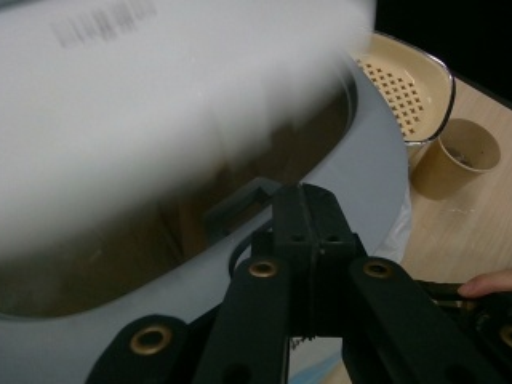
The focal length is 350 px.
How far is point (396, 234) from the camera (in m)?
0.14
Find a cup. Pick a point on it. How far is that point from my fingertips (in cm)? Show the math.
Where the fingertips would meet: at (298, 211), depth ≈ 11.2 cm
Cup: at (468, 156), depth ≈ 40.9 cm
Ahead = object depth − fingertip depth = 40.9 − 11.2 = 29.7 cm
Right of the fingertips ≈ 23.0 cm
Down from the fingertips ≈ -4.9 cm
Total distance = √(ahead² + right² + down²) = √(29.7² + 23.0² + (-4.9)²) = 37.9 cm
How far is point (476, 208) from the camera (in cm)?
43.0
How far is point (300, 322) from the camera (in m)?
0.08
